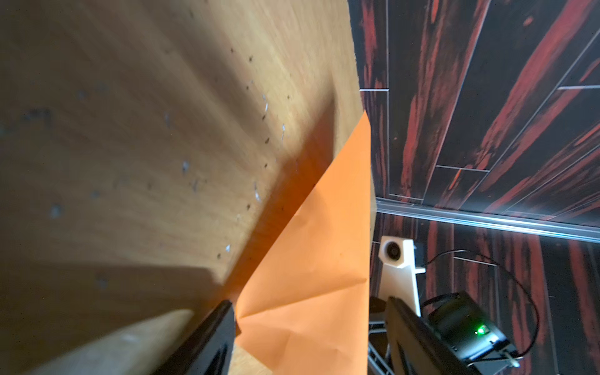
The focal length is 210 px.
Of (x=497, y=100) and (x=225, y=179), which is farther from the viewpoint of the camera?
(x=497, y=100)

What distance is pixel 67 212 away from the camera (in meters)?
0.054

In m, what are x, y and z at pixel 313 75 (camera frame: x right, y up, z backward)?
(0.005, 0.092, -0.180)

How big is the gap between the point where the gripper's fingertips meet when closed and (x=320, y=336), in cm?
4.0

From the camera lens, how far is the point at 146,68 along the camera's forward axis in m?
0.067

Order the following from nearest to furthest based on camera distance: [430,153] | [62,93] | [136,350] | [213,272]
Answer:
[62,93] < [136,350] < [213,272] < [430,153]

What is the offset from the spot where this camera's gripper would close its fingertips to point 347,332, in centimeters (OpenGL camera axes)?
(2.4, -3.0, -3.2)

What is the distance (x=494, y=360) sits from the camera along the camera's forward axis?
0.215m

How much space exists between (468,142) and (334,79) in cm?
36.1

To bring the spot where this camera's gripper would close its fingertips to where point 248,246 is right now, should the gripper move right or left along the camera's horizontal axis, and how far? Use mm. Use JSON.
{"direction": "left", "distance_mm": 34}

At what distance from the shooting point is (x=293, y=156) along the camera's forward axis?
0.161 meters

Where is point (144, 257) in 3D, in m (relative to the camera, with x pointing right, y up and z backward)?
(-0.055, -0.021, -0.071)

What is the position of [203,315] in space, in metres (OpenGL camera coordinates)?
(-0.047, -0.054, -0.096)

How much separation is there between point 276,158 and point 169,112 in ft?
0.233

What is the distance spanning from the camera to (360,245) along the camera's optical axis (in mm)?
143

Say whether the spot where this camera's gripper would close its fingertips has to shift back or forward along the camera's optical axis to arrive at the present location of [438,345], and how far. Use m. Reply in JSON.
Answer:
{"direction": "back", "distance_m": 0.034}

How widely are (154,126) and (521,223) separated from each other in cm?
91.9

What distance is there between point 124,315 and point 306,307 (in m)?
0.084

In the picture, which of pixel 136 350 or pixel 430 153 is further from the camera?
pixel 430 153

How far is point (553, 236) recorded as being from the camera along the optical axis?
24.81 inches

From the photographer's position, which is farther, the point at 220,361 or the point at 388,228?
the point at 388,228

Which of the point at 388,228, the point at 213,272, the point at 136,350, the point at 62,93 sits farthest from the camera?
the point at 388,228

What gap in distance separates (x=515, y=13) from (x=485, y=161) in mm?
298

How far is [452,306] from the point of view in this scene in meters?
0.257

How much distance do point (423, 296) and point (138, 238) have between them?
0.804 meters

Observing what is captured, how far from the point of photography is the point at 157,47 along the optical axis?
0.069m

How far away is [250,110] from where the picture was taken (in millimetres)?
112
